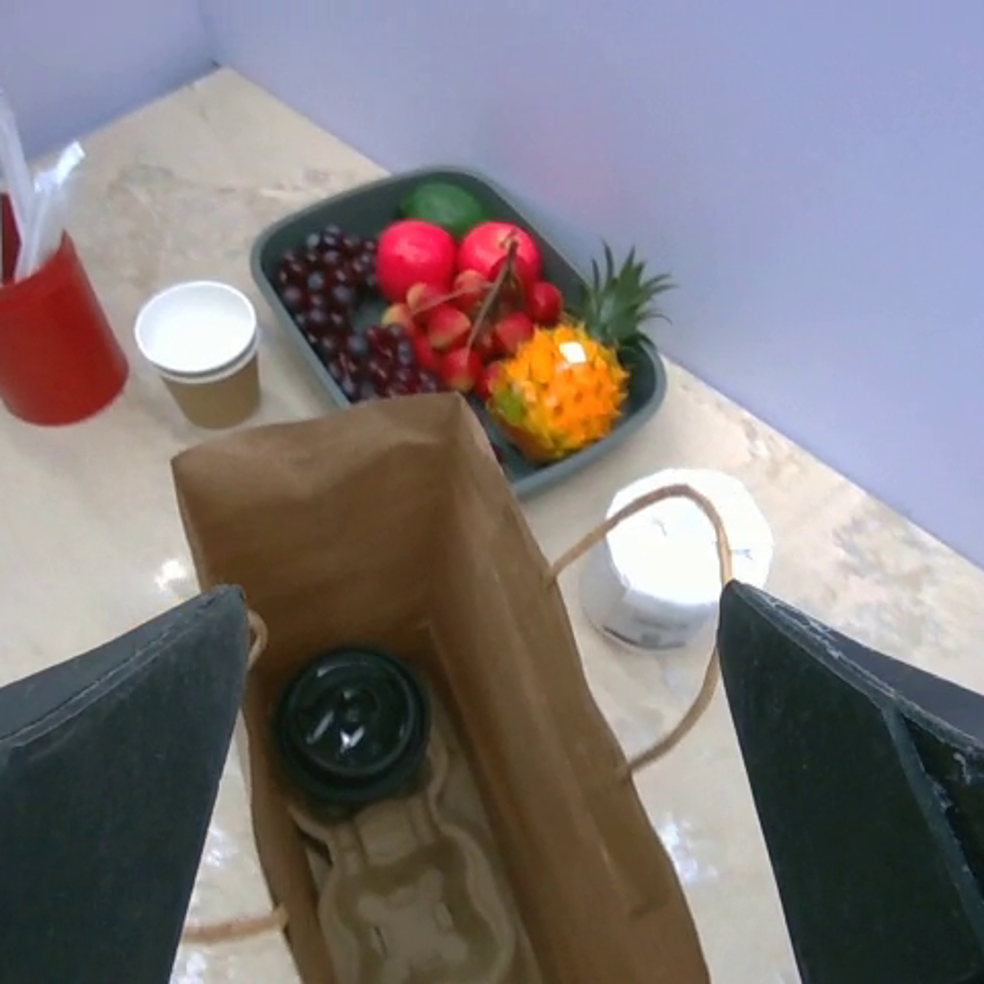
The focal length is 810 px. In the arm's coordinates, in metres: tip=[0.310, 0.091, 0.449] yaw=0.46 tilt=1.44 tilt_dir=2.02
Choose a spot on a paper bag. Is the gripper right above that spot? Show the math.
Paper bag: at (365, 523)
Spot straight below the gripper: (434, 888)
Gap right in the picture: about -0.042 m
Gap up in the picture: about 0.136 m
Picture right, in the arm's axes = (cos(yaw), sin(yaw)) = (cos(0.46), sin(0.46)) = (0.896, 0.444)
Picture up, in the arm's axes = (-sin(yaw), cos(yaw)) = (-0.444, 0.896)
Move = gap right * picture right + gap up * picture up = -0.042 * (0.896, 0.444) + 0.136 * (-0.444, 0.896) = (-0.098, 0.103) m
Goal = tip + move = (0.310, 0.091) + (-0.098, 0.103) = (0.212, 0.194) m
Length of the move = sqrt((-0.098)^2 + 0.103^2) = 0.142 m
Lined up (within 0.02 m)? 0.142 >= 0.02, so no
